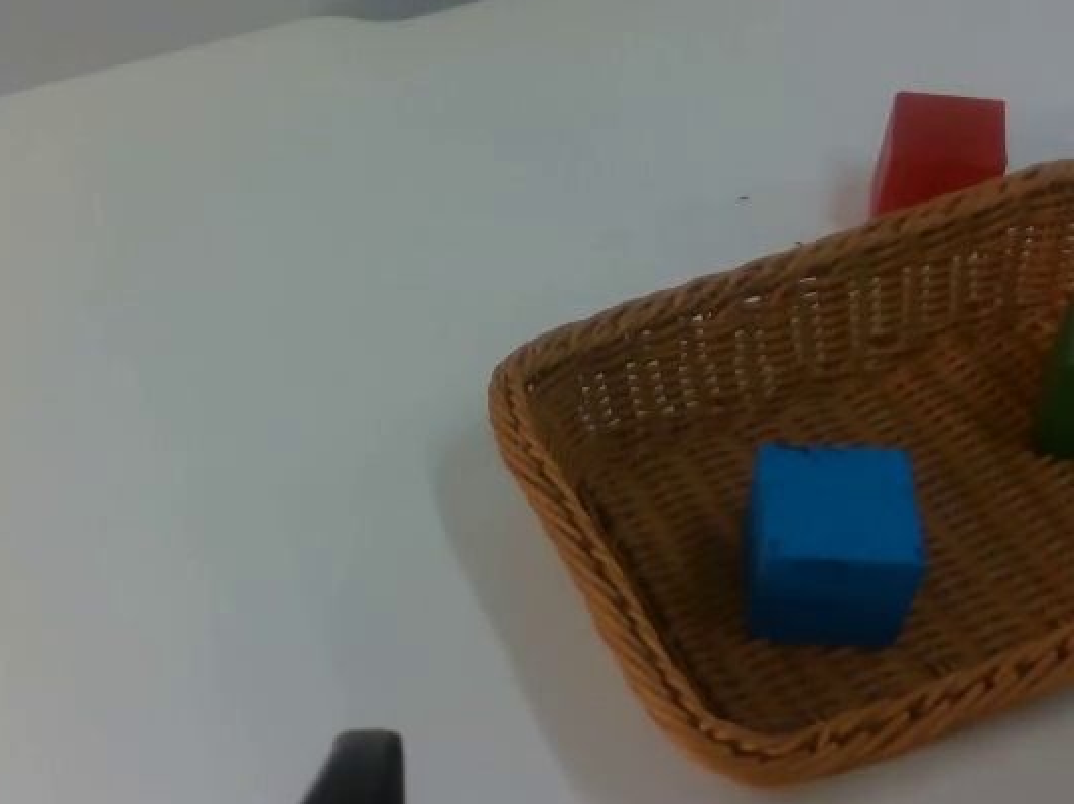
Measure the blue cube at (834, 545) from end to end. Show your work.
Actual size ≈ 6.8 cm
Edges: (832, 642), (838, 447)
Size in the image = √((838 - 832)² + (642 - 447)²) = 195 px
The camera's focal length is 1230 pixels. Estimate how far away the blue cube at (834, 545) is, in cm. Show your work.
Distance from the camera = focal length · actual size / size in the image = 1230 · 6.8 / 195 = 42.9 cm
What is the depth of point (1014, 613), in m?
0.441
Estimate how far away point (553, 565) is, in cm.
47.7
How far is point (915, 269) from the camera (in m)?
0.500
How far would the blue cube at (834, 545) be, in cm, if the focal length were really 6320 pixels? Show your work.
Distance from the camera = focal length · actual size / size in the image = 6320 · 6.8 / 195 = 220.4 cm
